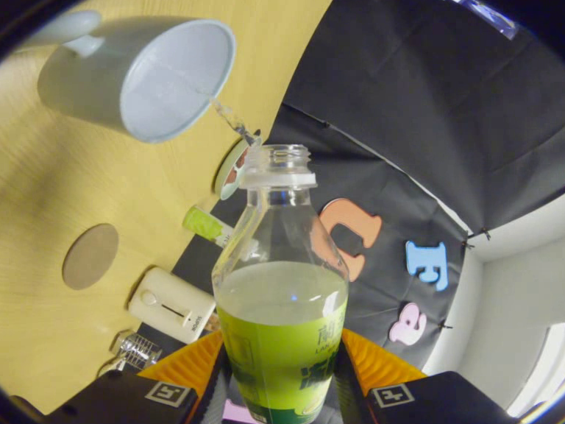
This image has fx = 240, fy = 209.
Please tell me whether the juice bottle near (279, 317) or the point at (382, 213) is farther from the camera.
A. the juice bottle near (279, 317)
B. the point at (382, 213)
Answer: B
Please tell me whether the point at (367, 221) or the point at (336, 65) is farther from the camera.
A. the point at (367, 221)
B. the point at (336, 65)
Answer: A
Please tell me whether the point at (259, 353) or the point at (329, 149) is farther from the camera.
A. the point at (329, 149)
B. the point at (259, 353)
Answer: A
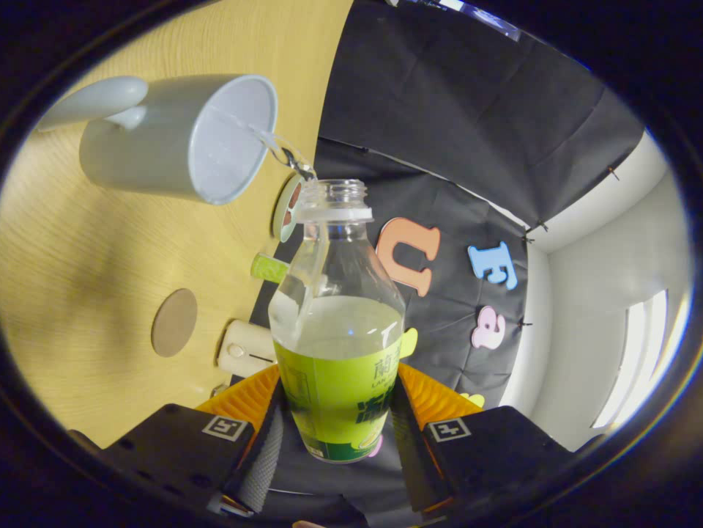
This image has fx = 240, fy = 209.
Please tell me whether the coaster near (174, 322) or the point at (170, 236) is farther from the camera.
A. the point at (170, 236)
B. the coaster near (174, 322)
Answer: B
Please tell me whether the bottle near (336, 323) or the point at (219, 268) is farther from the camera.
A. the bottle near (336, 323)
B. the point at (219, 268)
Answer: B
Please tell me whether the point at (447, 211) or the point at (165, 308) is farther from the camera.
A. the point at (165, 308)
B. the point at (447, 211)
Answer: B
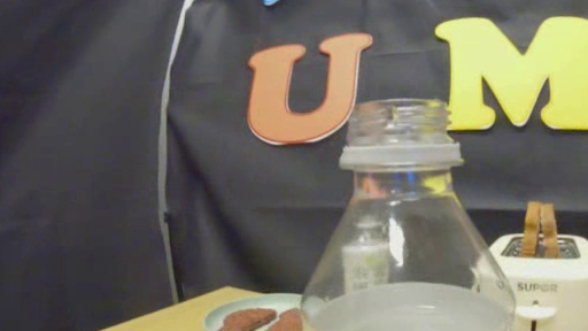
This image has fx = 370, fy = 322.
Please tell me whether the white toaster near (554, 318) or the juice bottle near (407, 329) is farther from the camera.
A. the juice bottle
B. the white toaster
Answer: B
Please tell me whether the point at (580, 217) or the point at (213, 22) is farther from the camera.
A. the point at (580, 217)
B. the point at (213, 22)
Answer: B
Please tell me whether the point at (258, 40) or the point at (423, 283) is farther from the camera.
A. the point at (258, 40)
B. the point at (423, 283)
Answer: A
